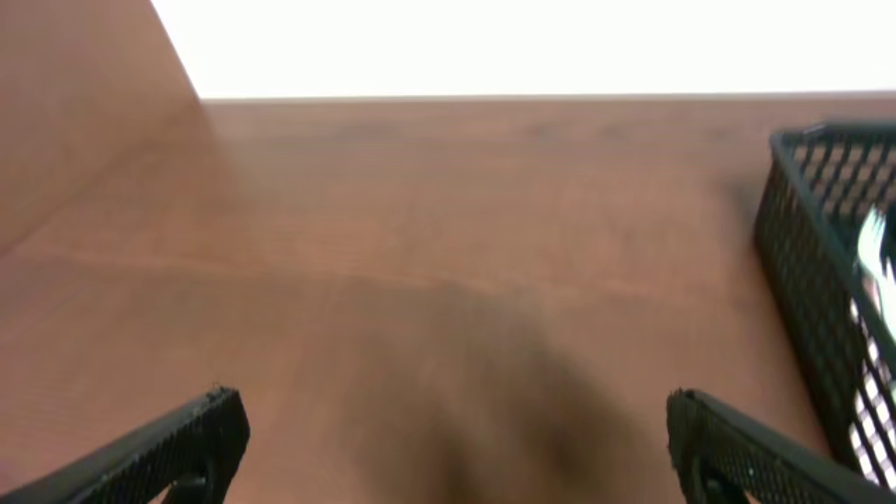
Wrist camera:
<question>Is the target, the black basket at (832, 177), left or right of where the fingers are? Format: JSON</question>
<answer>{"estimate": "right"}</answer>
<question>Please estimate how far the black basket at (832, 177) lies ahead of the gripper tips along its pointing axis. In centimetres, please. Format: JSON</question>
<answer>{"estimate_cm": 27}</answer>
